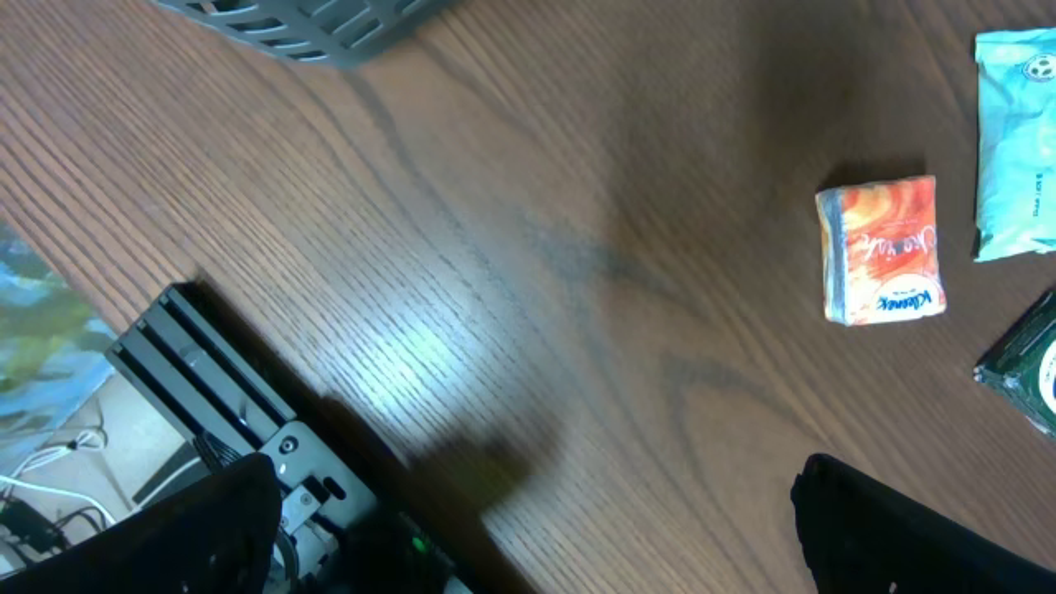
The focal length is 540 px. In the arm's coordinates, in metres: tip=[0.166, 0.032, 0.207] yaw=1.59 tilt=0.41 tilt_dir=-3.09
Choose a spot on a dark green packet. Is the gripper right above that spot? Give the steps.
Dark green packet: at (1017, 363)
Going straight down, the gripper lands at: (535, 336)
Error right in the picture ≈ 0.261 m
Error up in the picture ≈ -0.009 m
Picture right, in the arm's axes = (cos(yaw), sin(yaw)) = (cos(1.59), sin(1.59)) = (-0.019, 1.000)
Picture up, in the arm's axes = (-sin(yaw), cos(yaw)) = (-1.000, -0.019)
Move = error right × picture right + error up × picture up = 0.261 × (-0.019, 1.000) + (-0.009) × (-1.000, -0.019) = (0.004, 0.261) m
New position = tip + move = (0.166, 0.032) + (0.004, 0.261) = (0.170, 0.293) m
Distance to move = √(0.004² + 0.261²) = 0.261 m
Lined up (within 0.02 m)? 0.261 ≥ 0.02, so no
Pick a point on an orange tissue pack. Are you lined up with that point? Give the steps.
Orange tissue pack: at (878, 215)
Going straight down, the gripper lands at: (535, 336)
Error right in the picture ≈ 0.173 m
Error up in the picture ≈ 0.068 m
Picture right, in the arm's axes = (cos(yaw), sin(yaw)) = (cos(1.59), sin(1.59)) = (-0.019, 1.000)
Picture up, in the arm's axes = (-sin(yaw), cos(yaw)) = (-1.000, -0.019)
Move = error right × picture right + error up × picture up = 0.173 × (-0.019, 1.000) + 0.068 × (-1.000, -0.019) = (-0.071, 0.172) m
New position = tip + move = (0.166, 0.032) + (-0.071, 0.172) = (0.095, 0.204) m
Distance to move = √((-0.071)² + 0.172²) = 0.186 m
Lined up (within 0.02 m)? 0.186 ≥ 0.02, so no
